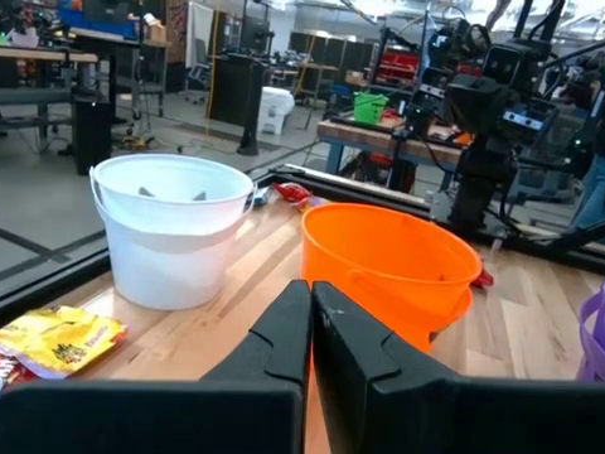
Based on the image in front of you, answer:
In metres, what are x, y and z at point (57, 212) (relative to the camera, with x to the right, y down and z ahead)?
(-1.550, -0.092, 2.473)

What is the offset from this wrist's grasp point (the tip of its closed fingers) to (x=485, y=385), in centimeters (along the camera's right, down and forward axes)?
(1.3, -0.6, -7.2)

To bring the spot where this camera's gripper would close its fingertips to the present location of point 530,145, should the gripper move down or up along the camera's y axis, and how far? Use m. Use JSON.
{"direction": "up", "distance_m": 0.118}

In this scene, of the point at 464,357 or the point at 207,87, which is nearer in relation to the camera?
the point at 464,357

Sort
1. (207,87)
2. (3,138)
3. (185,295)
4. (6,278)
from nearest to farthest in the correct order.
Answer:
1. (185,295)
2. (6,278)
3. (3,138)
4. (207,87)

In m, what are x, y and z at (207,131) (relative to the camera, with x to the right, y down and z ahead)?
(-1.124, -1.117, 4.742)

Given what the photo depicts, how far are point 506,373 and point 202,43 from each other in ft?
17.029

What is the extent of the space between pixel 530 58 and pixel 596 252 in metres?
0.370

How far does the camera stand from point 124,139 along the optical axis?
149.45 inches

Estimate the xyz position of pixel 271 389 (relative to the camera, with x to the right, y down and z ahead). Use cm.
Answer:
(-0.3, 1.3, 3.4)

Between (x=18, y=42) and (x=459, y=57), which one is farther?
(x=18, y=42)

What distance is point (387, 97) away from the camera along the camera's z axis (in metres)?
2.148

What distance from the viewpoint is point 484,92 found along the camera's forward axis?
1.648 ft

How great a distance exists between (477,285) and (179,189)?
1.314ft

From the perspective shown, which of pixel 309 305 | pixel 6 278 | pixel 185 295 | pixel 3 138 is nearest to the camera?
pixel 309 305

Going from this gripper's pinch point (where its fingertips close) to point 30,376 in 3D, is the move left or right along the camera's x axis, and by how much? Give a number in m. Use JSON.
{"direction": "left", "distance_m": 0.189}

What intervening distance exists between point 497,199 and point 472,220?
8.5 cm

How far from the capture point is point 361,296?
260 mm

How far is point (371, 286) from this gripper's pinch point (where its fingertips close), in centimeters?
15.2

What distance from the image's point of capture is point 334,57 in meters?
4.794

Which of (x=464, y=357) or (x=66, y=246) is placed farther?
(x=66, y=246)

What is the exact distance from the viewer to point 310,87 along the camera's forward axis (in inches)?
195.40

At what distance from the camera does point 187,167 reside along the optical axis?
451 mm

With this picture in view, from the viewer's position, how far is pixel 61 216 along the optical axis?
2.428 metres

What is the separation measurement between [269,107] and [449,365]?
4718mm

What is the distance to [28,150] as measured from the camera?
3.483 meters

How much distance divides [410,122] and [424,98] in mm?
1284
